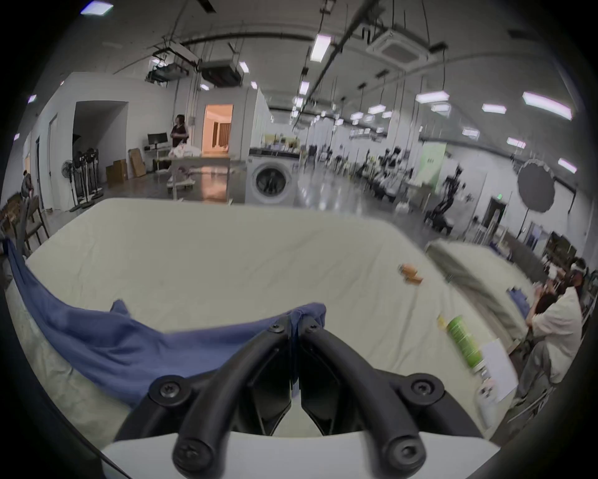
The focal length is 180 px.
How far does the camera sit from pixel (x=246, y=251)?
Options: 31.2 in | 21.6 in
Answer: 21.6 in
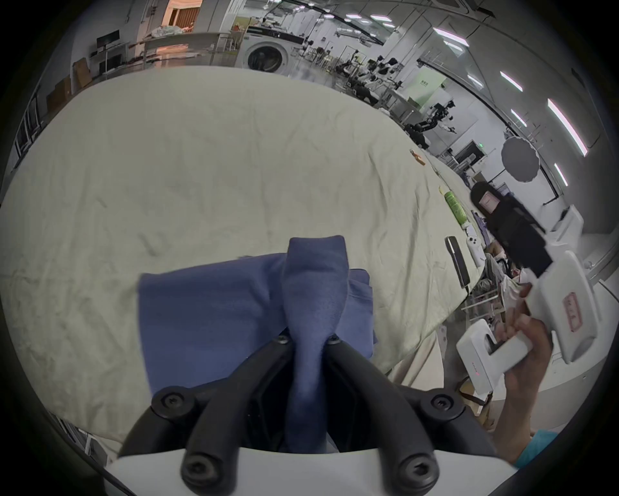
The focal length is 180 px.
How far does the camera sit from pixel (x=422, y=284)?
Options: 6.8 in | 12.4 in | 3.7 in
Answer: 12.4 in
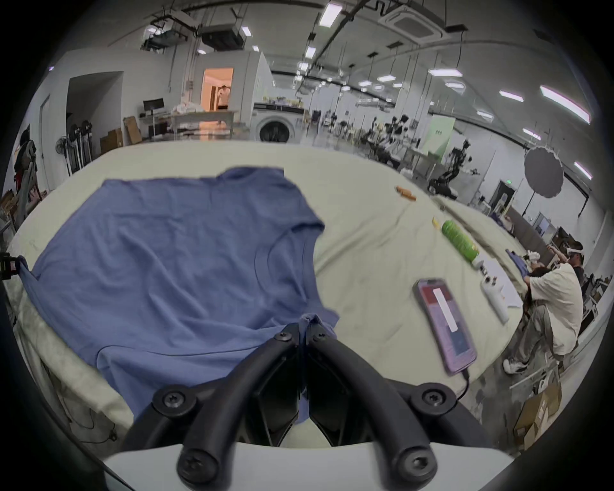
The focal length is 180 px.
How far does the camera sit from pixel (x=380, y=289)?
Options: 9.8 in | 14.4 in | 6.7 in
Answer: 9.8 in
